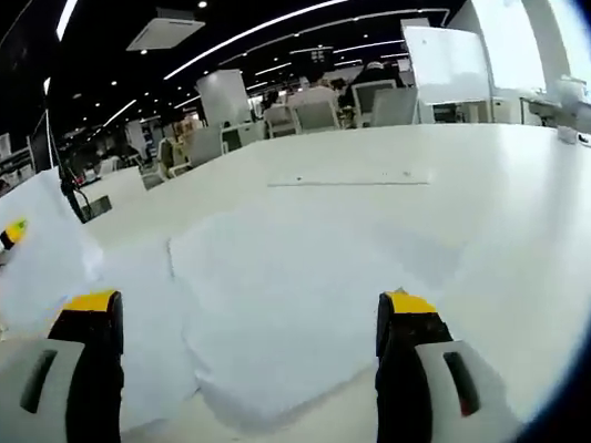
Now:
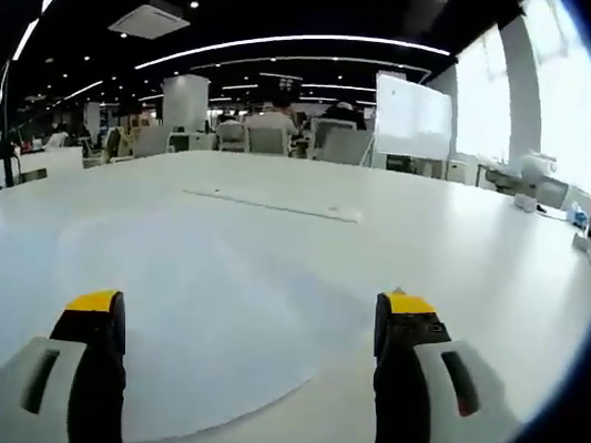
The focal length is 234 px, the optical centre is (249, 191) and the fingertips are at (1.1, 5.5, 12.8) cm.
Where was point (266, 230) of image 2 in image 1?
[356, 206]
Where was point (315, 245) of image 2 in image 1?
[400, 210]
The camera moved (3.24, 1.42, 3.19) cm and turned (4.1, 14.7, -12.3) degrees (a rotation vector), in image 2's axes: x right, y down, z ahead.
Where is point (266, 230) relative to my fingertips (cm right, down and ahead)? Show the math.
Same point in image 1: (356, 206)
Lens distortion: too large to triangulate
Depth by eye ≈ 26.3 cm
Right of the camera = (x − centre x) × depth / focal length = (266 − 249) × 26.3 / 234 = 1.9 cm
Down from the camera = (y − centre y) × depth / focal length = (230 − 191) × 26.3 / 234 = 4.4 cm
From the fingertips = (right, down, depth) − fingertips = (1.9, 4.4, 26.3) − (1.1, 5.5, 12.8) = (0.8, -1.1, 13.5) cm
If I closed now, would that point be between the fingertips? no
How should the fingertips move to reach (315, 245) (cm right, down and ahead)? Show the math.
Same point in image 1: (400, 210)
Lens distortion: too large to triangulate
Depth by eye ≈ 23.3 cm
Right of the camera ≈ 6.8 cm
Down from the camera ≈ 5.7 cm
From the fingertips = (right, down, depth) − fingertips = (6.8, 5.7, 23.3) − (1.1, 5.5, 12.8) = (5.7, 0.2, 10.5) cm
If I closed now, would that point be between the fingertips? no
